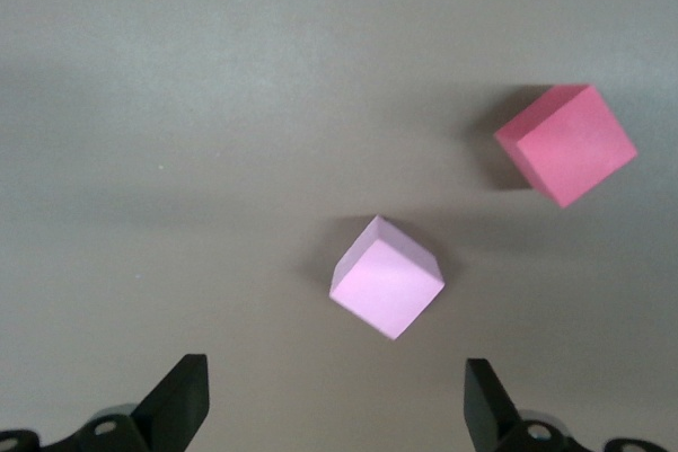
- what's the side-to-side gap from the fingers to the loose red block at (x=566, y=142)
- 0.146 m to the right
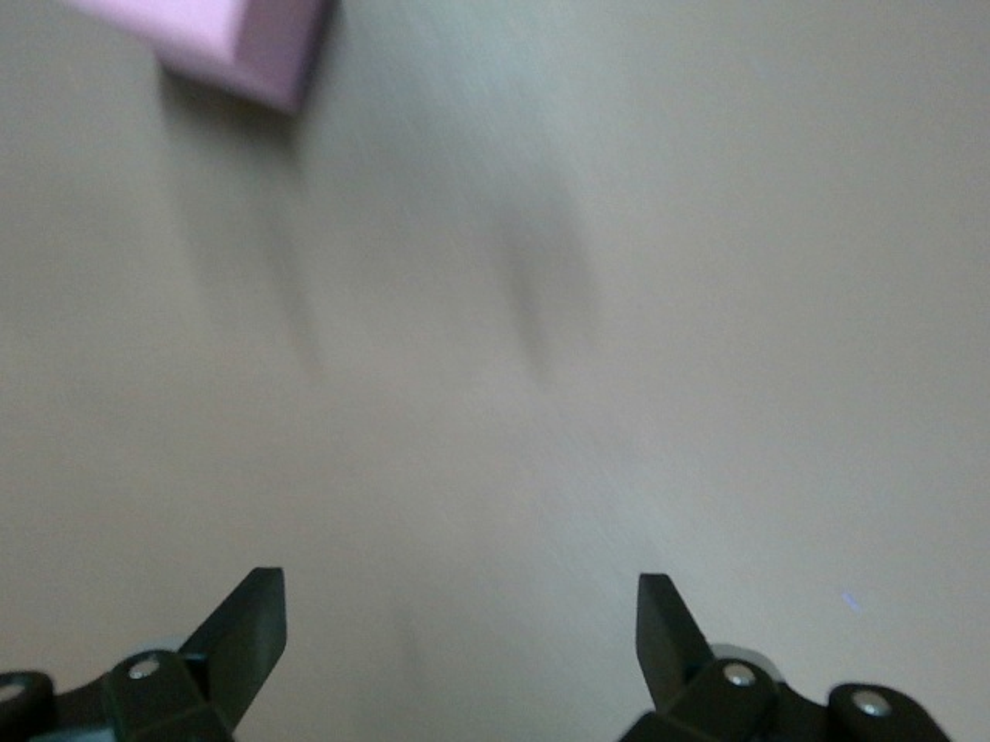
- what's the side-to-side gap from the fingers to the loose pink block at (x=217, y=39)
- 0.080 m to the left
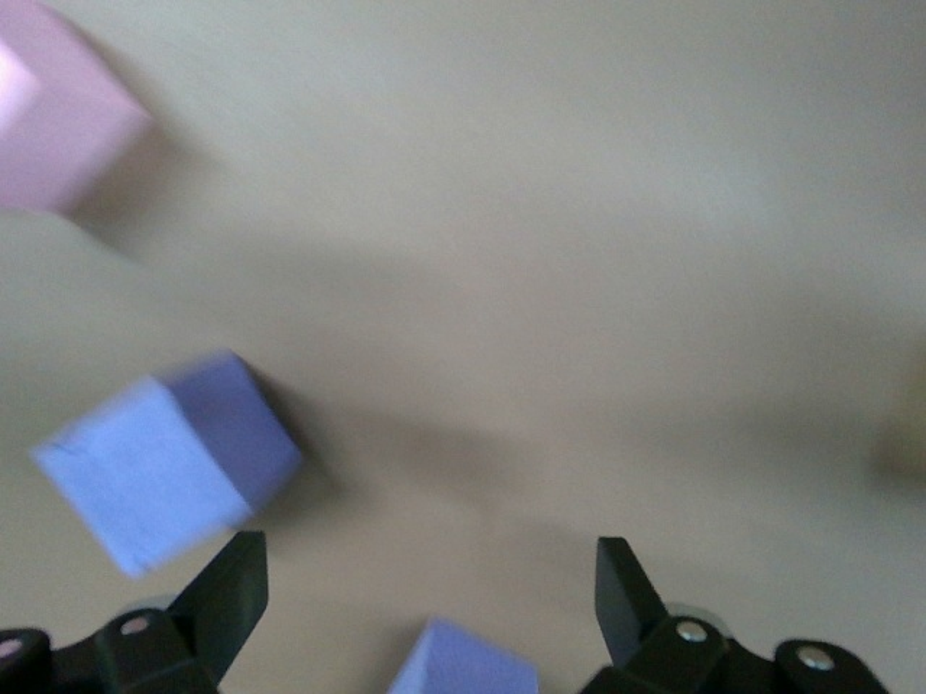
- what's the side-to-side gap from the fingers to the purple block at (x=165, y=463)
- 0.103 m to the left
